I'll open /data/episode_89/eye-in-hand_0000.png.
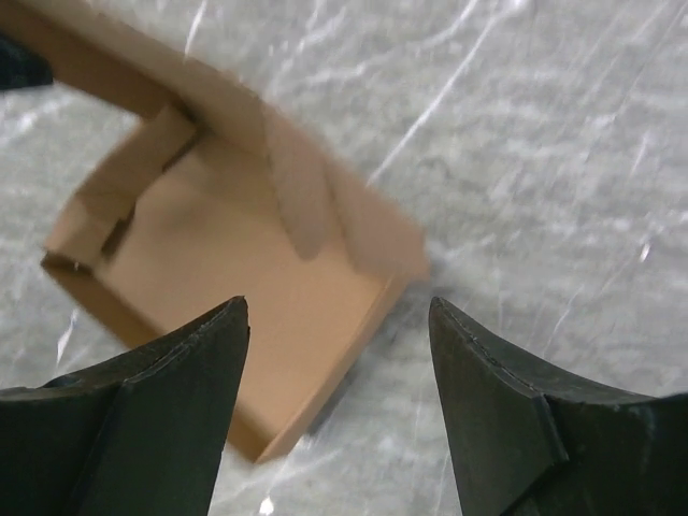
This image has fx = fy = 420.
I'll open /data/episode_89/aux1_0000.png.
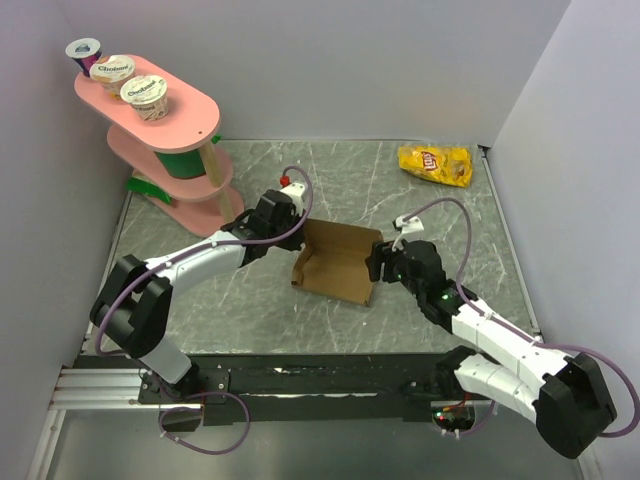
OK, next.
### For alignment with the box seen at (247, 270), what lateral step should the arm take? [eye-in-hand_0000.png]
That's 6.2 centimeters to the left.

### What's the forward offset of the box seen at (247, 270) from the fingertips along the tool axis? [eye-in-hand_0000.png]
About 8.3 centimeters.

